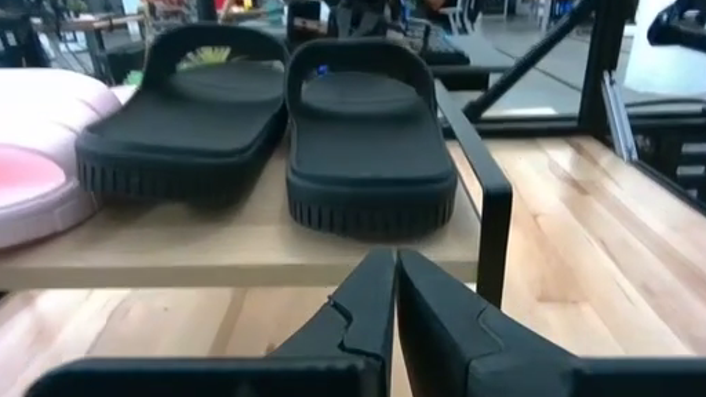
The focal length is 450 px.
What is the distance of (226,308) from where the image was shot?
1.465 ft

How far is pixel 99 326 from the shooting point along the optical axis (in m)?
0.429

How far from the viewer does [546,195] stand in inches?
25.33

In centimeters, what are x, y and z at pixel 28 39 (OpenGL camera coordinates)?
(-286.7, 140.7, -386.8)

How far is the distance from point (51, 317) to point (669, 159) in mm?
1034

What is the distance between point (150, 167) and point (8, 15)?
480.6 cm

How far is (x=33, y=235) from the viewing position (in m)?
0.215

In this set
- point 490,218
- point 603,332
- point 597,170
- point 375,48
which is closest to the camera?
point 490,218

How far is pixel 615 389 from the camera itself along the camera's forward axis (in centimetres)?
3.6

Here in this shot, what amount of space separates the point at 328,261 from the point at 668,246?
1.641 feet

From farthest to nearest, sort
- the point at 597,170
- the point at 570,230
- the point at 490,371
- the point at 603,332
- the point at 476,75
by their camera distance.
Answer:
the point at 476,75 → the point at 597,170 → the point at 570,230 → the point at 603,332 → the point at 490,371

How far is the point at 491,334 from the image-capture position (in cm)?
6.5

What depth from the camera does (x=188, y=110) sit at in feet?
0.924

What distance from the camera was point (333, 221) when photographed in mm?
200

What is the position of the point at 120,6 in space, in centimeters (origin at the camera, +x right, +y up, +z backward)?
(-217.1, 179.8, -409.6)

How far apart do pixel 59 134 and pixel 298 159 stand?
133mm

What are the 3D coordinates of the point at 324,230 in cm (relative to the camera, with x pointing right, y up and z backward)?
(-1.3, -1.5, -20.3)

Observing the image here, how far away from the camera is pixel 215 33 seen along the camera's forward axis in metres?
0.319

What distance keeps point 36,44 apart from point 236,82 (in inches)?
183.85

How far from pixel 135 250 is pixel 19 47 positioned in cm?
481.3

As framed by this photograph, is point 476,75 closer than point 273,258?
No

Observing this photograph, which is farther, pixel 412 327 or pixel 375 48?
pixel 375 48

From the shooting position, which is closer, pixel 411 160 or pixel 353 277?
pixel 353 277
